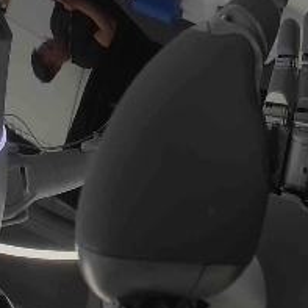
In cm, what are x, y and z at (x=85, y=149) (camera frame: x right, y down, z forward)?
(-20.2, -0.3, 64.5)

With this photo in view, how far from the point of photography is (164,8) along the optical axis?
0.221m

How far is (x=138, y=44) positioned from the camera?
4.865ft

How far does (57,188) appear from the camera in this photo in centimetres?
56.4

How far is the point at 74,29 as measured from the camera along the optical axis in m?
1.301

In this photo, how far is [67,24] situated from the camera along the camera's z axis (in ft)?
4.251

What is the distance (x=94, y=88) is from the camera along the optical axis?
5.256 ft

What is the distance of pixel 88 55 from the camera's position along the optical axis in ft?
4.622

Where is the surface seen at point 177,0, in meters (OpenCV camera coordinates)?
(0.020, -0.140, 0.220)

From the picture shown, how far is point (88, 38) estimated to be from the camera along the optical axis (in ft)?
4.412

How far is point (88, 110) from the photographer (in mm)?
1619

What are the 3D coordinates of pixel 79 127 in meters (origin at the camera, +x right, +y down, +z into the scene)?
(-0.568, -0.131, 1.631)
